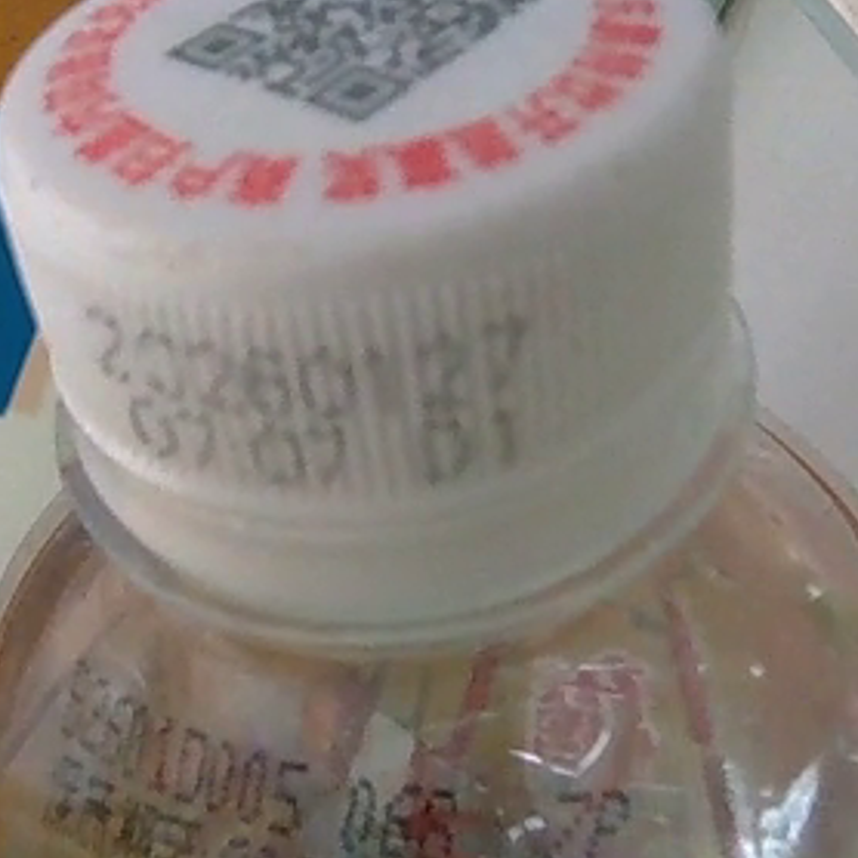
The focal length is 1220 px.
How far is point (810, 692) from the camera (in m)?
0.067
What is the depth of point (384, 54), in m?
0.064
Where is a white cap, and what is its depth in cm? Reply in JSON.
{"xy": [359, 189], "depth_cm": 5.5}
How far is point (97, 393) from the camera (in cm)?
6.1
